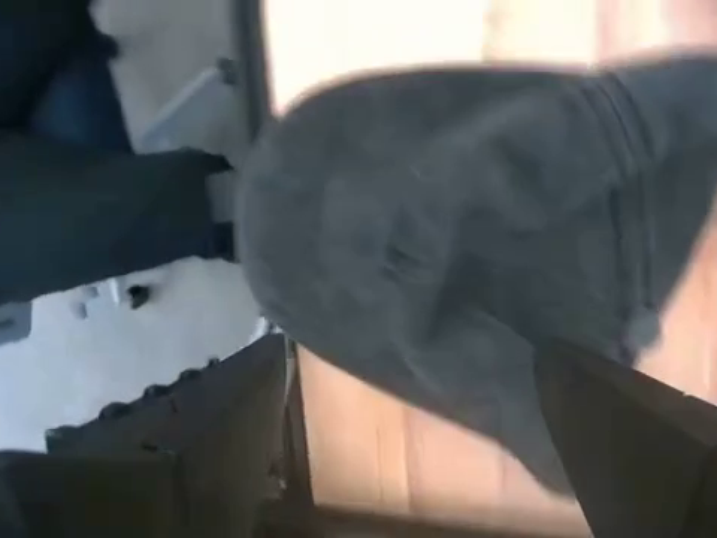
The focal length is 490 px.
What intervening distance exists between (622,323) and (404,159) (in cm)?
10.9

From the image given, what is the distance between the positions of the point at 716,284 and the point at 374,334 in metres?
0.14

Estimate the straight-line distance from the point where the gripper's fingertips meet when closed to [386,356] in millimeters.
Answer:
100

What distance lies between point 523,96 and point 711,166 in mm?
72

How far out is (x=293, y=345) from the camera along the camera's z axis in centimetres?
26.9

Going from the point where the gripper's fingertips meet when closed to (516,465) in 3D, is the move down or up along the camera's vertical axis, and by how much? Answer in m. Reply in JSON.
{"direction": "down", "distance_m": 0.081}

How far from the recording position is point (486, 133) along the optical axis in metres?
0.17

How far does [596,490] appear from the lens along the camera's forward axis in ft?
0.27

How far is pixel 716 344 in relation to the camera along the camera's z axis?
0.20m

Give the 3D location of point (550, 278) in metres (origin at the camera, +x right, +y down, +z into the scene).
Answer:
(0.074, 0.004, 0.185)

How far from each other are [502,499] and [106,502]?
0.25 meters

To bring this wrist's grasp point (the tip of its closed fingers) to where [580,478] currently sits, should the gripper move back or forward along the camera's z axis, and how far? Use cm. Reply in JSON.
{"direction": "back", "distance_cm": 2.3}

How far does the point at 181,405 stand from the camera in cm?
7.1

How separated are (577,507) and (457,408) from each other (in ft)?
0.32

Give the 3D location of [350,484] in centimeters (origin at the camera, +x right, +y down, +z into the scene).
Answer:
(-0.5, 12.5, 27.8)

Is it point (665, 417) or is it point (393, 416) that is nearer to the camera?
point (665, 417)

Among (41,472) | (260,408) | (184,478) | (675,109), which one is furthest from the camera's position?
(675,109)

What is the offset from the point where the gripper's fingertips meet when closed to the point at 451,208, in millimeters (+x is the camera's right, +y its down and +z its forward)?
(21, -41, 64)

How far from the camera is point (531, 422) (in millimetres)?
190

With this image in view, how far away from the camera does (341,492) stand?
28.1 cm

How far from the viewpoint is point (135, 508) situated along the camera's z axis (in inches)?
1.97

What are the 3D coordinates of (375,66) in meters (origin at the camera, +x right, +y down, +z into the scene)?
(0.008, -0.095, 0.227)

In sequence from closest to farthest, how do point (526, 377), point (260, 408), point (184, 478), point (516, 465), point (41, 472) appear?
point (41, 472)
point (184, 478)
point (260, 408)
point (526, 377)
point (516, 465)

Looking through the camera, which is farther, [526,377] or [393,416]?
[393,416]

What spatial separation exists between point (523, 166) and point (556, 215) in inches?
0.90

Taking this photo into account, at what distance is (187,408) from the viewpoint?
70mm

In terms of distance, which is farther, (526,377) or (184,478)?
(526,377)
